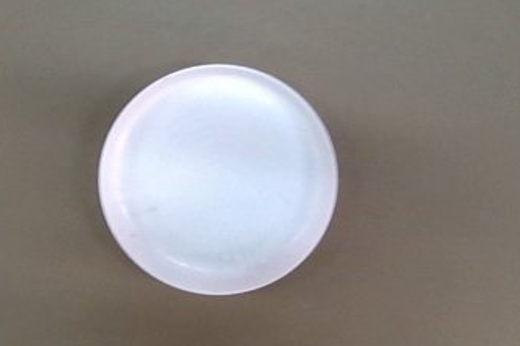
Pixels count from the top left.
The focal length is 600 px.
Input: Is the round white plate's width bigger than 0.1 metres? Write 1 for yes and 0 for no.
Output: 1
